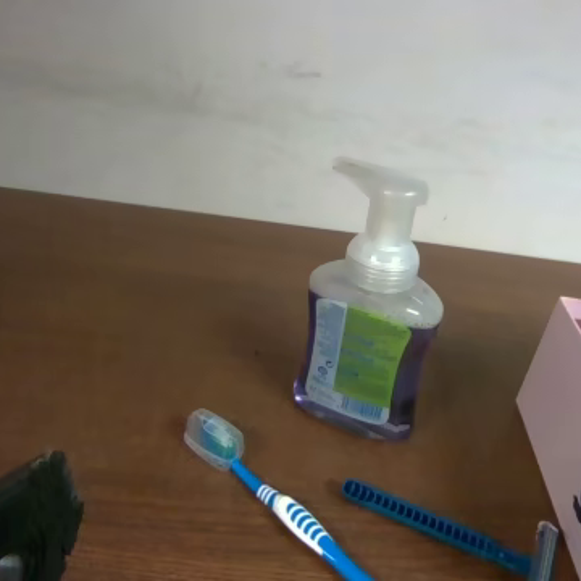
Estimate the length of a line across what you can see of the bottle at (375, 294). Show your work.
Actual size ≈ 16.2 cm
Endpoints: (347, 427), (402, 174)
Size in pixels = sqrt((402 - 347)^2 + (427 - 174)^2) = 259 px
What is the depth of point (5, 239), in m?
0.506
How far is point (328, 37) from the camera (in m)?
0.527
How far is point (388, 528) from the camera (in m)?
0.283
